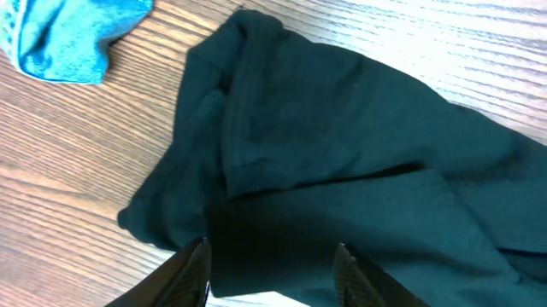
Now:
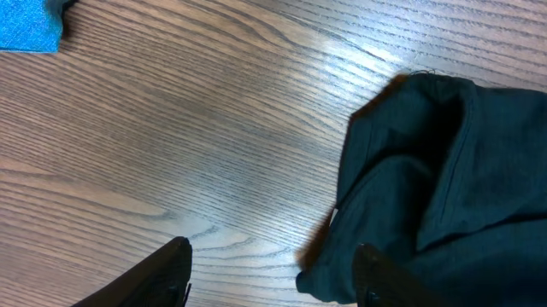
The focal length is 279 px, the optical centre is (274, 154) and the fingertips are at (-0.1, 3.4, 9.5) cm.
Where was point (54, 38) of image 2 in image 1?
[99, 72]
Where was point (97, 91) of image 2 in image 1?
[131, 119]
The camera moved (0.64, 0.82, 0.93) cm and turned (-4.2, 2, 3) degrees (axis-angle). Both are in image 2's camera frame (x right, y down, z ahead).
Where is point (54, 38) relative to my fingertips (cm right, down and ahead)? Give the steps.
Match in image 1: (99, 72)
Lens distortion: small
Corrected for the turn = (99, 72) rotated by (4.2, -2, -3) degrees = (76, 57)
Parallax in x = 76 - 54 = 22 px
Pixels from centre = 76 - 274 = -198 px
Depth = (focal length × move right - pixels from centre × move ahead) / parallax = (279 × 0.64 - (-198) × 0.93) / 22 = (178.56 - (-184.14)) / 22 = 362.7 / 22 = 16.5 cm
Right of the camera ≈ -13.2 cm
Down from the camera ≈ -7.0 cm
Offset = (right, down, depth) - fingertips = (-13.2, -7.0, 16.5) - (-0.1, 3.4, 9.5) = (-13.1, -10.4, 7.0) cm
Would closing now pinch that exact spot? no
